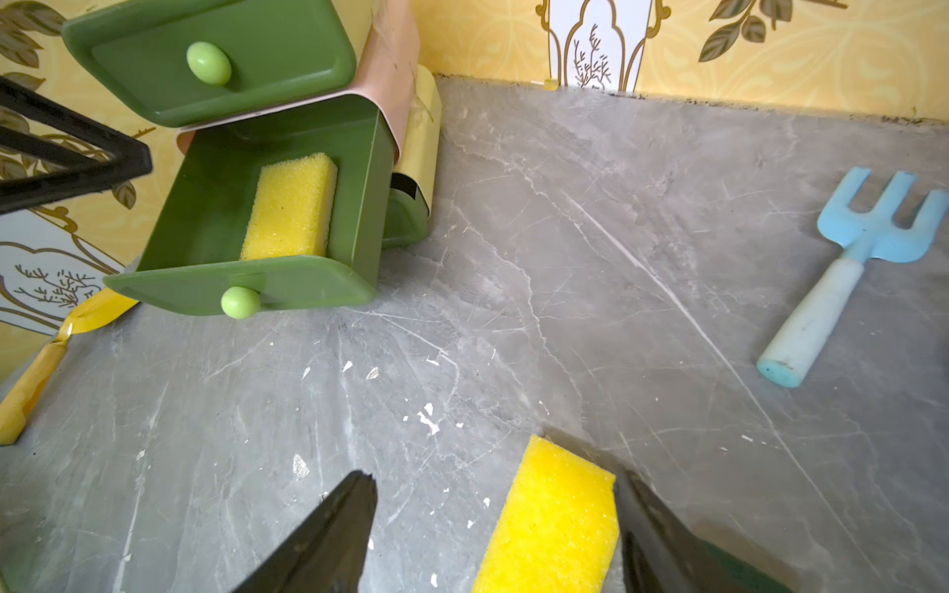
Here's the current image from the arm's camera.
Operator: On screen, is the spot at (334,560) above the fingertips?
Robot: no
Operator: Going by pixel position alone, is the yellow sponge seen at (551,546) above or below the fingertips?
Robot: below
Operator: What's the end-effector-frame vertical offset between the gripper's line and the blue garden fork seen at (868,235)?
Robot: 0.016 metres up
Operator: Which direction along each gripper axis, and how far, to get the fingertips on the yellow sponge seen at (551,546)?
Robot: 0.040 metres to the right, 0.130 metres down and 0.057 metres forward
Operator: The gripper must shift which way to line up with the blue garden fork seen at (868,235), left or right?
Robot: right
